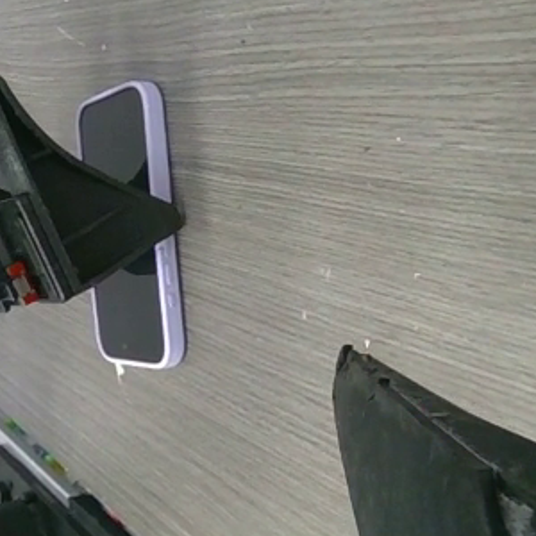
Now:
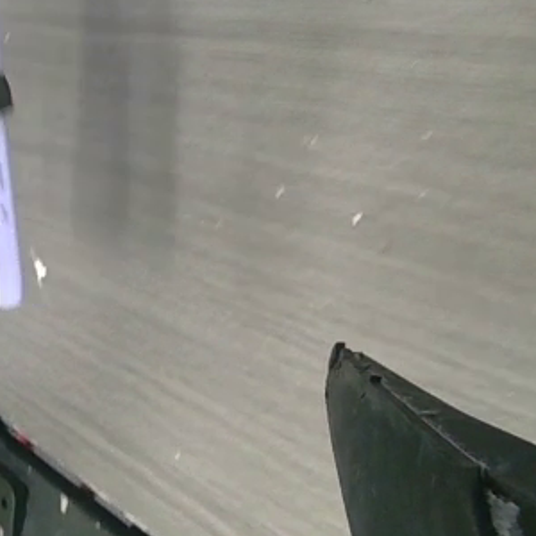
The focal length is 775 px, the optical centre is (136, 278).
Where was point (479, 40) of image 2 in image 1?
[452, 194]
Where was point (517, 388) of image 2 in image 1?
hidden
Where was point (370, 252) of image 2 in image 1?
hidden
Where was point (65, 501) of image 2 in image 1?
out of view
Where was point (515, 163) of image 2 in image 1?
[489, 303]
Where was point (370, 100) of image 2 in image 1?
[370, 240]
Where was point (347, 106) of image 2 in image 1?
[352, 243]
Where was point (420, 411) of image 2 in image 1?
on the gripper
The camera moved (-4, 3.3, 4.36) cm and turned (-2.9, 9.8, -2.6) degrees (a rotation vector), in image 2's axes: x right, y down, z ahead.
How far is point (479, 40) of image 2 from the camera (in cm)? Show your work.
In image 1: (452, 194)
Lens distortion: small
Corrected for the turn = (452, 194) rotated by (2.9, -9.8, 2.6) degrees = (312, 170)
Parallax in x = 312 − 479 = -167 px
Pixels from centre = 312 − 136 = 176 px
Depth = (focal length × move right − pixels from centre × move ahead) / parallax = (775 × (-4) − 176 × 4.36) / (-167) = (-3100 − 767.36) / (-167) = -3867.36 / (-167) = 23.2 cm
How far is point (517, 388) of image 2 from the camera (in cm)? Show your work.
In image 1: hidden, so can't triangulate
Estimated depth ≈ 23.1 cm
